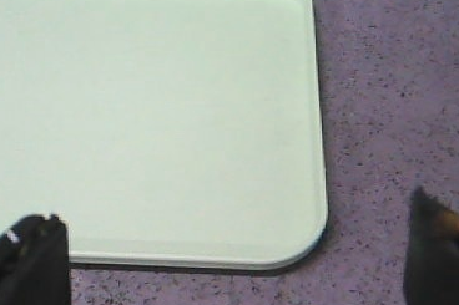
The tray located at (142,110) lies at roughly 39 cm from the camera.
Relative to the jaws, the side-to-side position of the tray located at (142,110) is 5 cm to the left.
